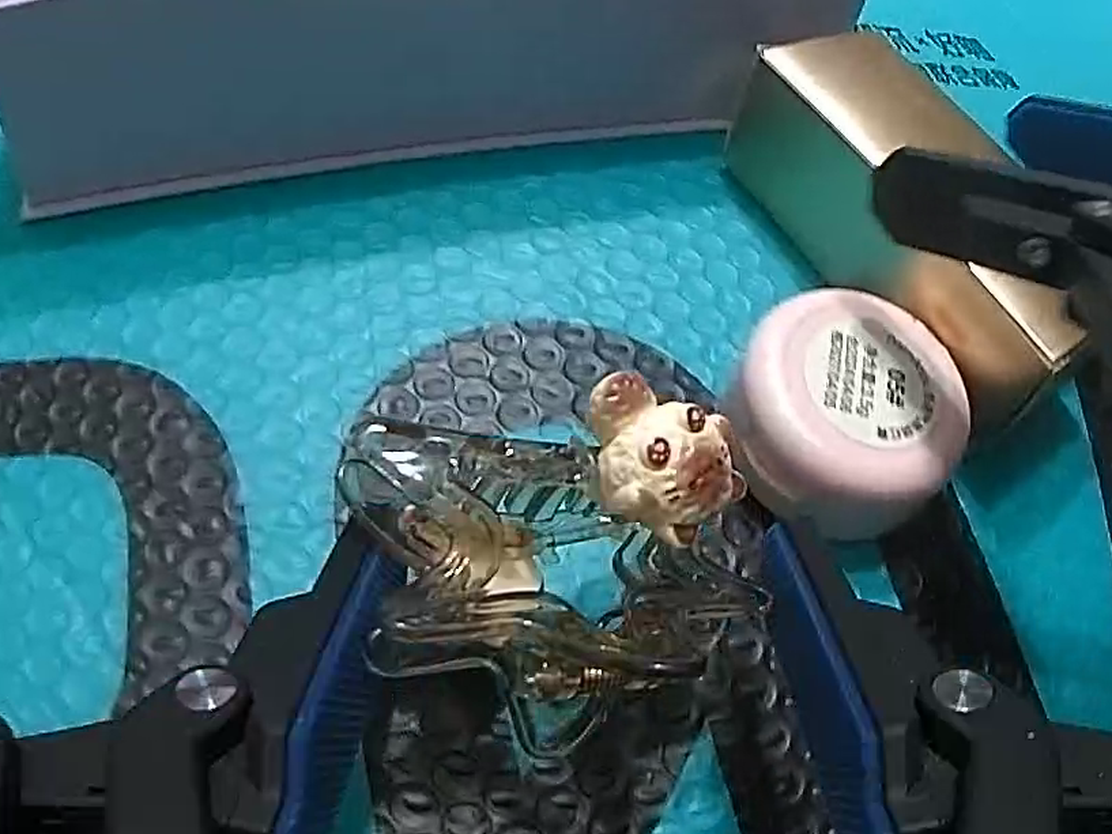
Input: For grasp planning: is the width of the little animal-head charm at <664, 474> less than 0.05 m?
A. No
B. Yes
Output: B
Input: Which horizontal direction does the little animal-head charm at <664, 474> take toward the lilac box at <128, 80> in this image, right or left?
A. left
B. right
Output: A
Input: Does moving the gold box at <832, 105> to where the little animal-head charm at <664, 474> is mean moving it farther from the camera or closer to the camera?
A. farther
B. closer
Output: B
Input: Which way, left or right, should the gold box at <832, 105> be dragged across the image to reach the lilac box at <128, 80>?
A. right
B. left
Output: B
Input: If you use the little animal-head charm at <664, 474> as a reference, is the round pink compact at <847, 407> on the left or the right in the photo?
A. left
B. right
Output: B
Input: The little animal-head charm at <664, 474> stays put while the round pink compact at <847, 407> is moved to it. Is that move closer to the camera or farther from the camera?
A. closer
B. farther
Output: A
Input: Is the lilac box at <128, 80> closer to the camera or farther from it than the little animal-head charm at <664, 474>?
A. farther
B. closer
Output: A
